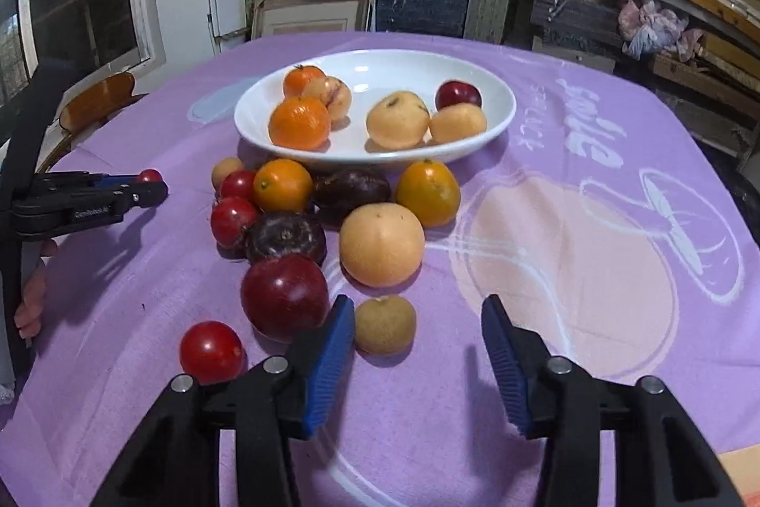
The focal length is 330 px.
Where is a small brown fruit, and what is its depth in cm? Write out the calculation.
Pixel: (384, 325)
Opposite edges: (385, 295), (385, 356)
Apparent size = 356 - 295 = 61 px
True size ≈ 2.6 cm
Depth = focal length × true size / apparent size = 330 × 2.6 / 61 = 14.1 cm
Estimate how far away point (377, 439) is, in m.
0.112
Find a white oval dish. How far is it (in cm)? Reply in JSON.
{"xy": [381, 70], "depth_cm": 36.4}
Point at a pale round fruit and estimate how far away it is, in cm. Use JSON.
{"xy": [382, 243], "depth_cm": 15.3}
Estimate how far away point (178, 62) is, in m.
1.022
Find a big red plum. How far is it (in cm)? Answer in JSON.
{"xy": [285, 295], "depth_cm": 12.1}
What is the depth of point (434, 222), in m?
0.185
